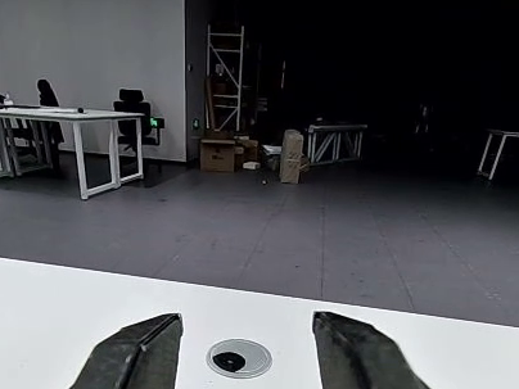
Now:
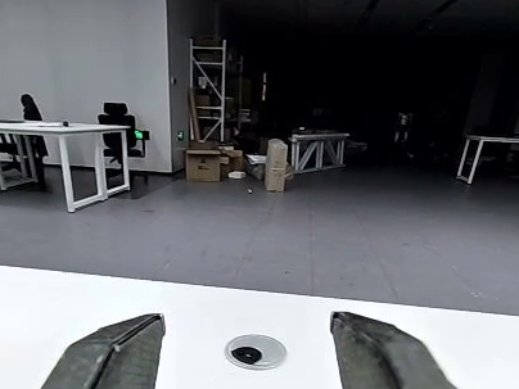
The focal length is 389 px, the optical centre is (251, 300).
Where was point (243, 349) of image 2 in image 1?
[225, 355]
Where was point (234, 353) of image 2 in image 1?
[215, 359]
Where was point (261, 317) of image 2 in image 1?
[251, 321]
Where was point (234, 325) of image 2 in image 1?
[221, 329]
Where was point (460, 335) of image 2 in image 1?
[460, 348]
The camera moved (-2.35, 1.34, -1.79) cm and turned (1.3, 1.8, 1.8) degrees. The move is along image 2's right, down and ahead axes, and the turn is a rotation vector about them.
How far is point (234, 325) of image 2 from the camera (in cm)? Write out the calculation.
Same point in image 1: (221, 329)
Lens distortion: small
With the camera's turn undone = (221, 329) rotated by (-1.3, -1.8, -1.8) degrees = (210, 339)
Disparity in x = 210 − 234 = -24 px
Pixels from centre = 210 − 251 = -41 px
Depth = (focal length × move right − pixels from centre × move ahead) / disparity = (389 × (-2.35) − (-41) × (-1.79)) / (-24) = (-914.15 − 73.39) / (-24) = -987.54 / (-24) = 41.1 cm
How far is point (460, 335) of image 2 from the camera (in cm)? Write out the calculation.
Same point in image 1: (460, 348)
Lens distortion: small
With the camera's turn undone = (460, 348) rotated by (-1.3, -1.8, -1.8) degrees = (447, 350)
Disparity in y = 350 − 335 = 15 px
Pixels from centre = 350 − 300 = 50 px
Depth = (focal length × move down − pixels from centre × move ahead) / disparity = (389 × 1.34 − 50 × (-1.79)) / 15 = (521.26 − (-89.5)) / 15 = 610.76 / 15 = 40.7 cm
